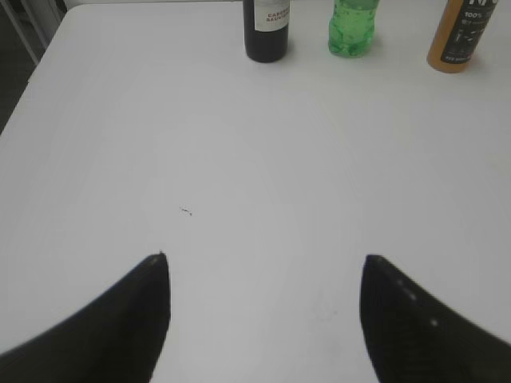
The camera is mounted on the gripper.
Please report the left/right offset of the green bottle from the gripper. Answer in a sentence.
To line the gripper up with the green bottle, it needs to move 11.3cm to the right.
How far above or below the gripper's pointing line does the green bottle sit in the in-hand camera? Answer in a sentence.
To bring the jaws onto the green bottle vertically in the wrist view, the gripper should travel 8.4cm up.
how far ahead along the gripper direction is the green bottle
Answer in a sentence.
Counting only the direction the gripper points, the green bottle is ahead of the jaw tips by 42.7cm.
